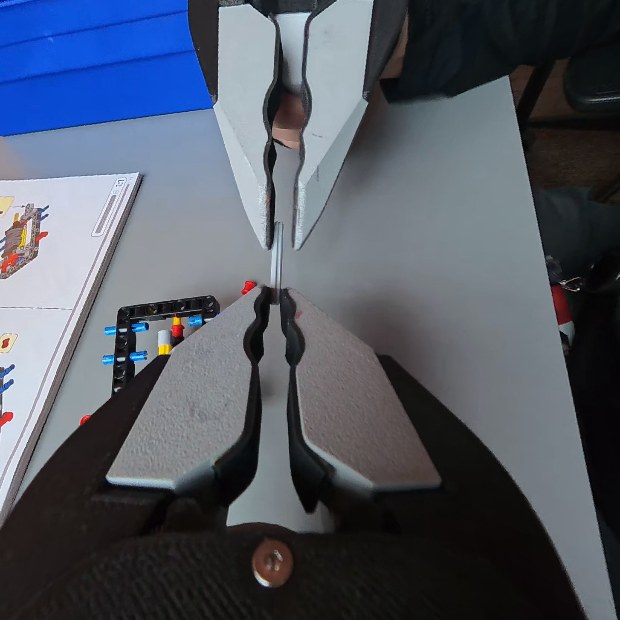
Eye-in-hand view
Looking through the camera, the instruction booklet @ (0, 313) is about 0.226 metres away.
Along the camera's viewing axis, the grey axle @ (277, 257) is 0.148 metres out.
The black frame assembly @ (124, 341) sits 0.175 metres from the camera.
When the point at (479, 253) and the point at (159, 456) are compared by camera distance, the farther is the point at (479, 253).
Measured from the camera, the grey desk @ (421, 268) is 0.219 metres away.
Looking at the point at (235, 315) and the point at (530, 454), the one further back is the point at (530, 454).
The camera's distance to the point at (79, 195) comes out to 0.278 metres.
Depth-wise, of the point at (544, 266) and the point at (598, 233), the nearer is the point at (544, 266).
